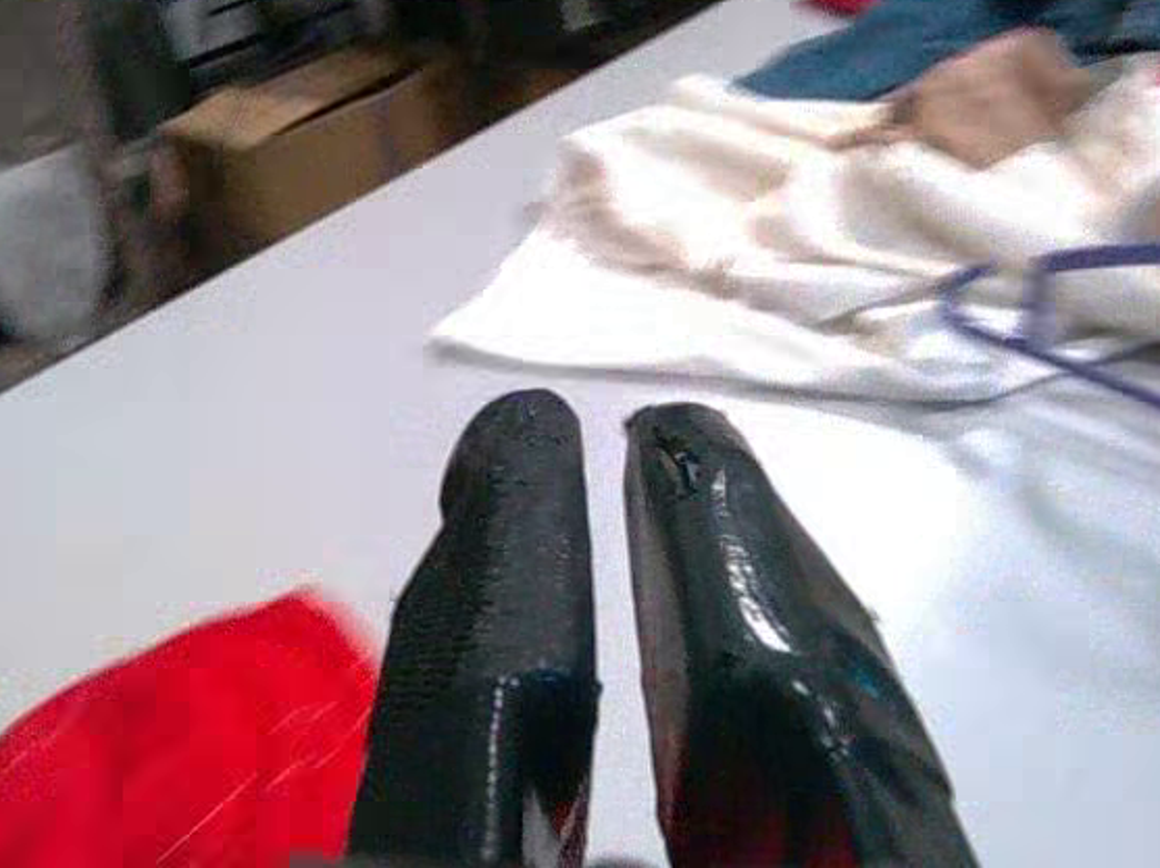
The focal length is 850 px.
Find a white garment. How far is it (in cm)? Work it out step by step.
Location: (715, 227)
Edge pixels: (516, 250), (1128, 228)
Size in pixels = sqrt((1128 - 516)**2 + (250 - 228)**2) = 612 px
True size ~ 28.4 cm
Distance from the camera = focal length * true size / size in pixels = 850 * 28.4 / 612 = 39.4 cm
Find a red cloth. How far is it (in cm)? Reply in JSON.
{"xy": [211, 752], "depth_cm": 21.5}
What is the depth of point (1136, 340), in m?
0.328
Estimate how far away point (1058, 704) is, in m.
0.229
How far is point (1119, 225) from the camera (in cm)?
32.5
